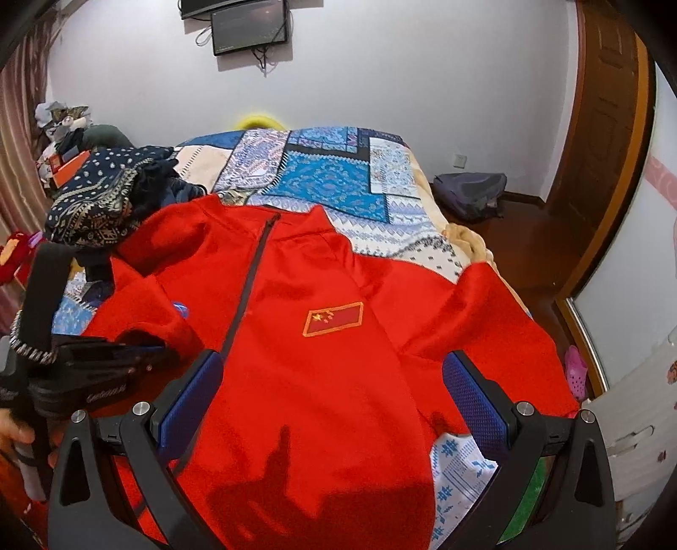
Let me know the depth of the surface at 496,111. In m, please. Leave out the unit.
1.125
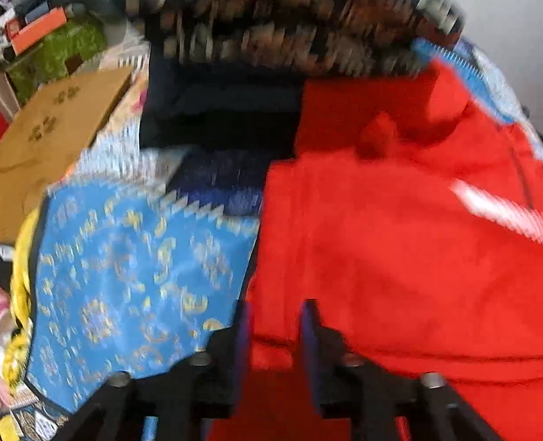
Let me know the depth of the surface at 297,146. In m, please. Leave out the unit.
0.206
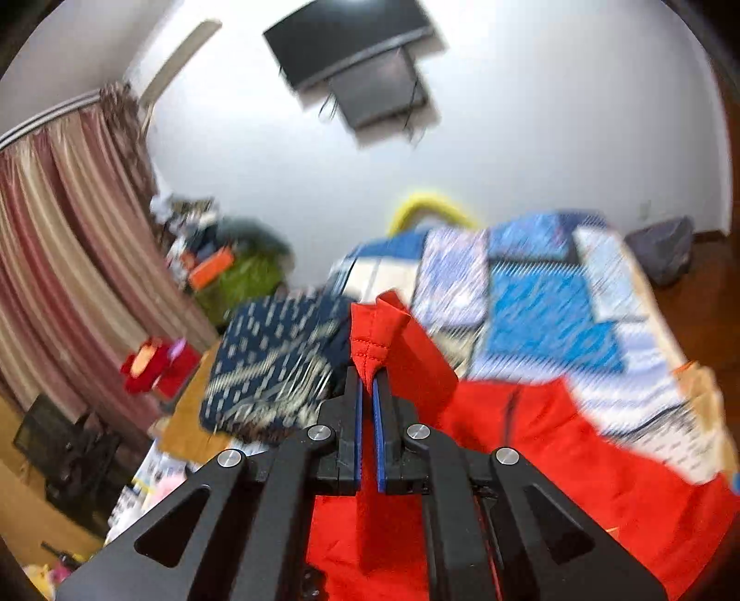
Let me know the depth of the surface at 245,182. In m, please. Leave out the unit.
1.499
